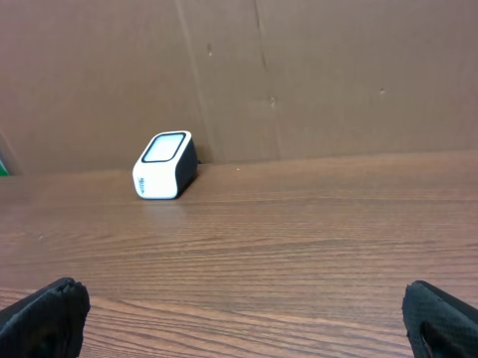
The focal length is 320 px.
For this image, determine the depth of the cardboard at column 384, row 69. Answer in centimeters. About 53.0cm.
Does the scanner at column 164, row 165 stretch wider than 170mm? No.
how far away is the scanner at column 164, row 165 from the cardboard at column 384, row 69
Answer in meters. About 0.406m.
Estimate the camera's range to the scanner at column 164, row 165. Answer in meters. About 0.567m.
